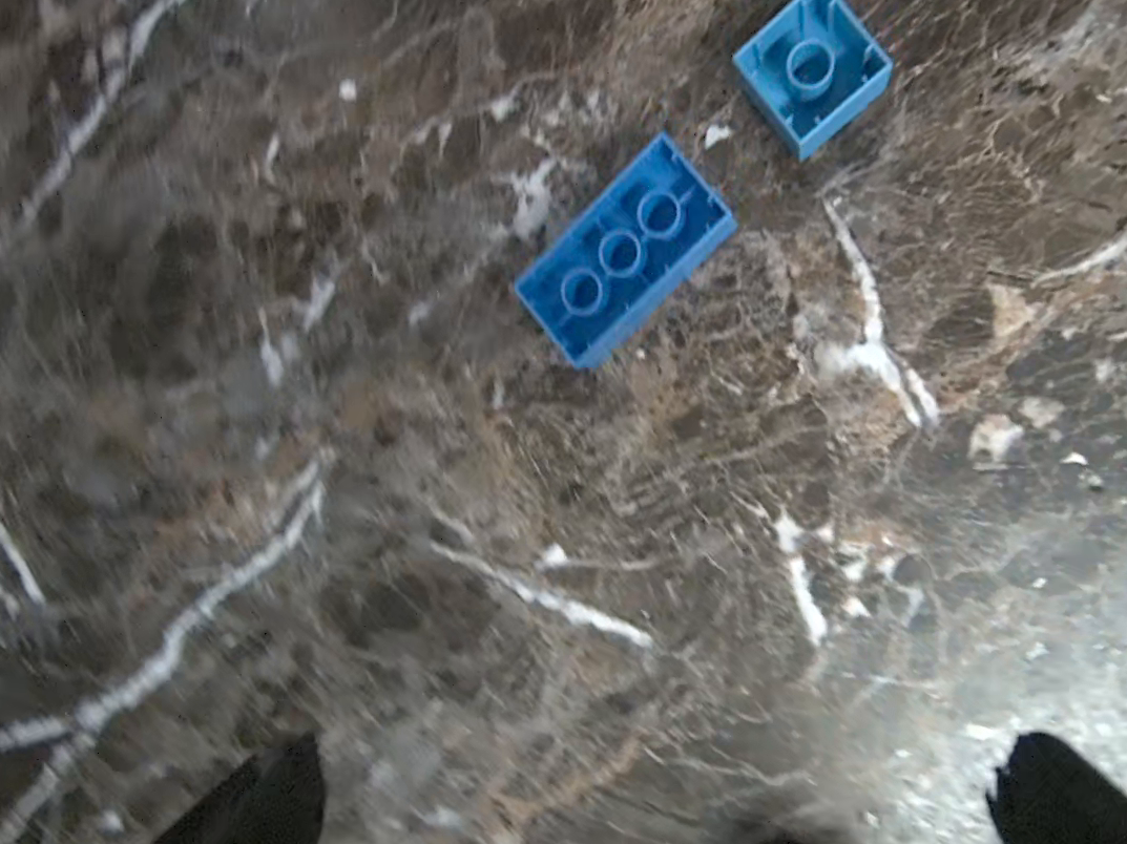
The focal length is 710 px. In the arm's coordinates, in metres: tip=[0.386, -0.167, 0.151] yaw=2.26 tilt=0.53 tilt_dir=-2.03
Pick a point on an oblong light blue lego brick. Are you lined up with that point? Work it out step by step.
Oblong light blue lego brick: at (655, 224)
Spot straight below the gripper: (749, 537)
Gap right in the image ≈ -0.027 m
Gap up in the image ≈ 0.093 m
Image right, in the arm's axes = (cos(yaw), sin(yaw)) = (cos(2.26), sin(2.26)) = (-0.636, 0.772)
Image up, in the arm's axes = (-sin(yaw), cos(yaw)) = (-0.772, -0.636)
Move = gap right × image right + gap up × image up = -0.027 × (-0.636, 0.772) + 0.093 × (-0.772, -0.636) = (-0.055, -0.080) m
New position = tip + move = (0.386, -0.167) + (-0.055, -0.080) = (0.331, -0.247) m
Distance to move = √((-0.055)² + (-0.080)²) = 0.097 m
Lined up (within 0.02 m)? 0.097 ≥ 0.02, so no
